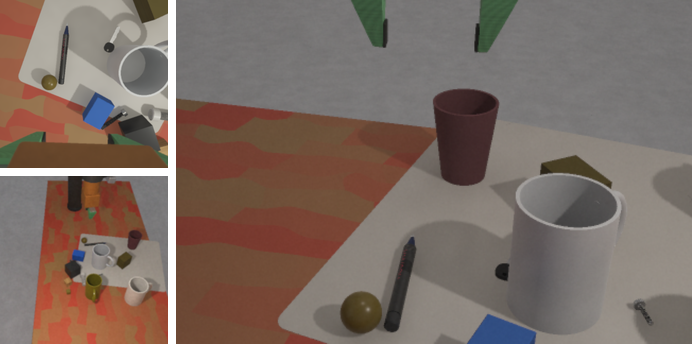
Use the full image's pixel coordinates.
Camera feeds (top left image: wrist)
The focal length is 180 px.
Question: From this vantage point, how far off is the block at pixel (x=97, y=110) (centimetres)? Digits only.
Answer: 35.7

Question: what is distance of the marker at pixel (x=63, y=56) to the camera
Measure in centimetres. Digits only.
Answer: 35.7

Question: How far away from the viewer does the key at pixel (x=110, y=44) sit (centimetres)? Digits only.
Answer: 36.6

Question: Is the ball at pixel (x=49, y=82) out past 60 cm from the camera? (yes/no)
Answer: no

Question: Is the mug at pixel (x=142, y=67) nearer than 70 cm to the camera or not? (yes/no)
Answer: yes

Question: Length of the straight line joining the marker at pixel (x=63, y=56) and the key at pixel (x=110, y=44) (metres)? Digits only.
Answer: 0.095

